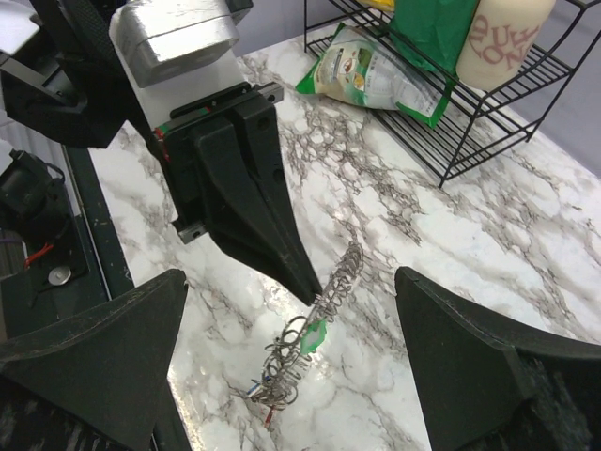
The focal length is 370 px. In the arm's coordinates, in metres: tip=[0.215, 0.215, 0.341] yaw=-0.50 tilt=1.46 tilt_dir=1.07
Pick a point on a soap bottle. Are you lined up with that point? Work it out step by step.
Soap bottle: at (505, 25)
Spot straight below the gripper: (299, 402)
Gap right in the image ≈ 0.240 m
Gap up in the image ≈ 0.354 m
Image right, in the arm's axes = (cos(yaw), sin(yaw)) = (cos(-0.50), sin(-0.50)) = (0.878, -0.479)
Image up, in the arm's axes = (-sin(yaw), cos(yaw)) = (0.479, 0.878)
Move = gap right × image right + gap up × image up = 0.240 × (0.878, -0.479) + 0.354 × (0.479, 0.878) = (0.380, 0.196) m
Goal = tip + move = (0.215, 0.215) + (0.380, 0.196) = (0.595, 0.411) m
Distance to move = √(0.380² + 0.196²) = 0.428 m
Lined up (within 0.02 m)? 0.428 ≥ 0.02, so no
